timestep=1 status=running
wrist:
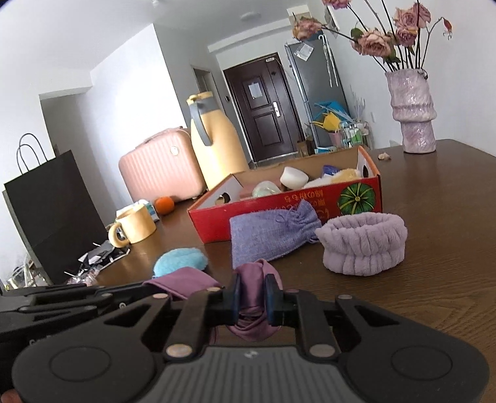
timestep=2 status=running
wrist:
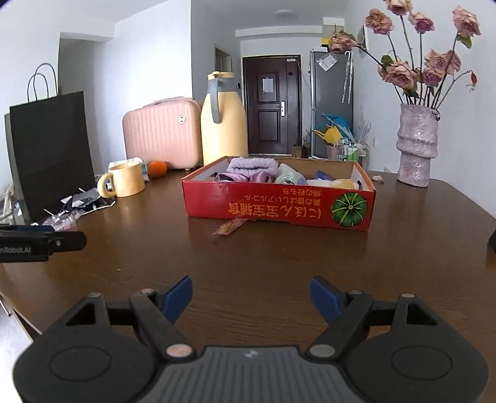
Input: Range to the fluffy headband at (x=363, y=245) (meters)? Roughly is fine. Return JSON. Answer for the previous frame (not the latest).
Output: {"answer_m": 0.2}
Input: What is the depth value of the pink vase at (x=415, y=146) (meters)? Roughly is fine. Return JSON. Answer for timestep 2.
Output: {"answer_m": 0.6}
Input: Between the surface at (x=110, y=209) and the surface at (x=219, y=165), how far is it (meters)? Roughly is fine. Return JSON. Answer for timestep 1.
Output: {"answer_m": 3.9}
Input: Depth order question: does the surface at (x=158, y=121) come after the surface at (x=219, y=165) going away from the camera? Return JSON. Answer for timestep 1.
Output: {"answer": true}
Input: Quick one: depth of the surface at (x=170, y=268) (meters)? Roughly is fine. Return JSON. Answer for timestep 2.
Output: {"answer_m": 0.3}
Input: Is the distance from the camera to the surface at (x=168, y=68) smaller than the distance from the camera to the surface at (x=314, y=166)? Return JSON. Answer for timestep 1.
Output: {"answer": false}
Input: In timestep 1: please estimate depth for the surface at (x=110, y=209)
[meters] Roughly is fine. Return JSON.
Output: {"answer_m": 3.8}
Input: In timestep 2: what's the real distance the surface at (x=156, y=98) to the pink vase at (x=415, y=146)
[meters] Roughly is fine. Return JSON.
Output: {"answer_m": 3.1}
